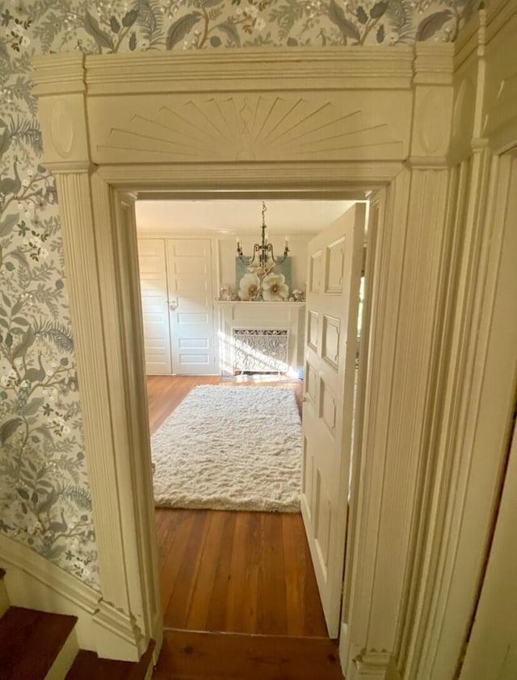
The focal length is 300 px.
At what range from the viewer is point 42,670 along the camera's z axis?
102 cm

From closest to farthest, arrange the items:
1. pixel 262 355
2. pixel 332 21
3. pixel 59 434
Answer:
1. pixel 332 21
2. pixel 59 434
3. pixel 262 355

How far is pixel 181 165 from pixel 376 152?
0.55 meters

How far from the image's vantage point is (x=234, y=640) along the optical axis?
4.47ft

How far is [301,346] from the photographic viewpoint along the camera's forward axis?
532 cm

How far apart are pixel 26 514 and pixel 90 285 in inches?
36.0

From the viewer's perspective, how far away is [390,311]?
0.91 metres

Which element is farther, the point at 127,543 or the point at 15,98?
the point at 127,543

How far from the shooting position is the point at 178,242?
5156 millimetres

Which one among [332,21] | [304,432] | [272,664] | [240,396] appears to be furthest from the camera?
[240,396]

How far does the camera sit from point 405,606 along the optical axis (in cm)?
107

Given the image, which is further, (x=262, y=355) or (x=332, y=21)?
(x=262, y=355)

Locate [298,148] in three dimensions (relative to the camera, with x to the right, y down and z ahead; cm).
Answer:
(11, -54, 84)

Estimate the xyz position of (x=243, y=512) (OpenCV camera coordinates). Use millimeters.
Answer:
(-108, 1250, 2174)

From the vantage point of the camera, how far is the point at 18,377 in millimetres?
1018

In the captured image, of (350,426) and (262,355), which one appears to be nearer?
(350,426)

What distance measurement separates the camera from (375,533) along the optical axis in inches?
40.8

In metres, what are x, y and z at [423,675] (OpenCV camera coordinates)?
(0.55, 1.11, 1.00)

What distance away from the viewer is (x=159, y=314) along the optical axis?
534 cm

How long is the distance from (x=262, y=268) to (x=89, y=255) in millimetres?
4141

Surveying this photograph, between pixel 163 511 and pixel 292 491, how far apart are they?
0.96 metres

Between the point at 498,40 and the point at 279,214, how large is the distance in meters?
3.44

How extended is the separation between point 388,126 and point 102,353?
1.07m
